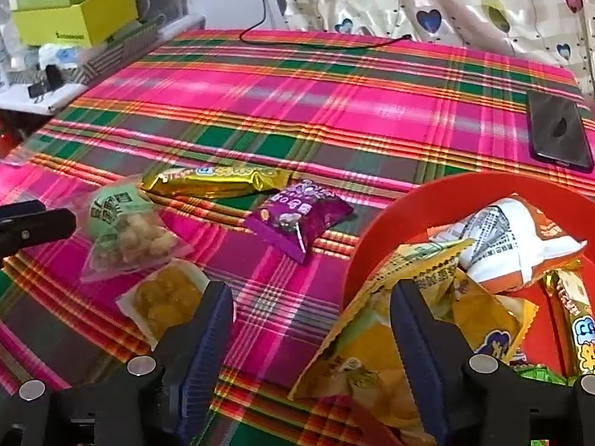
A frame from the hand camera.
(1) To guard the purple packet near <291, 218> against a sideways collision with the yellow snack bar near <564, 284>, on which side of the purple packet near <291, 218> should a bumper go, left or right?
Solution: Right.
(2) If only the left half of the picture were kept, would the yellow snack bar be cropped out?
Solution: Yes.
